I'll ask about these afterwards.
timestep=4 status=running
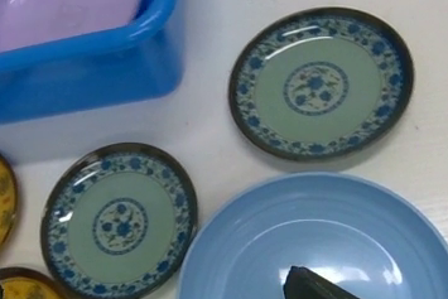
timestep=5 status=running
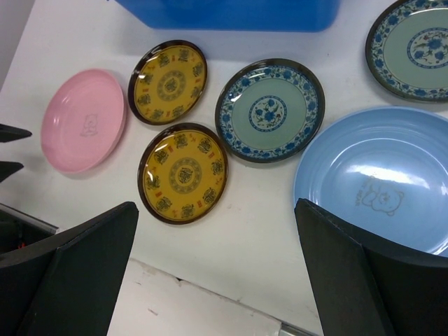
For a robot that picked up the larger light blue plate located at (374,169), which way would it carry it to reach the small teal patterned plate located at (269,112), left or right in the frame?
left
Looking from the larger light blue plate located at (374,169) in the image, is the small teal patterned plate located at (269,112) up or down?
up
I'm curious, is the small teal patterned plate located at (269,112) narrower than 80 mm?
nope
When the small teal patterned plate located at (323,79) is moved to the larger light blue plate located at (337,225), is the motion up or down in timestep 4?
down
